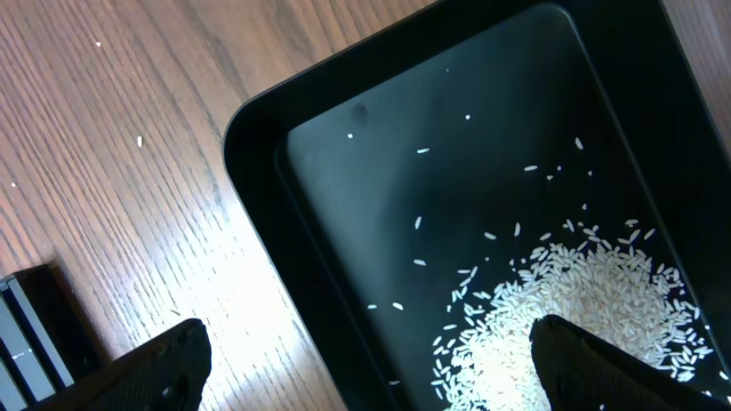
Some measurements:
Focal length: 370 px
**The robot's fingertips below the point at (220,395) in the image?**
No.

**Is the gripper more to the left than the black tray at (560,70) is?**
Yes

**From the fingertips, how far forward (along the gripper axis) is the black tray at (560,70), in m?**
About 0.122 meters, forward only.

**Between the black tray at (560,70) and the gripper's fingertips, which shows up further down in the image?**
In the image, the gripper's fingertips appear further down.

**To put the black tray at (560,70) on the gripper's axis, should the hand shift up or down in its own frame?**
You'd move up.

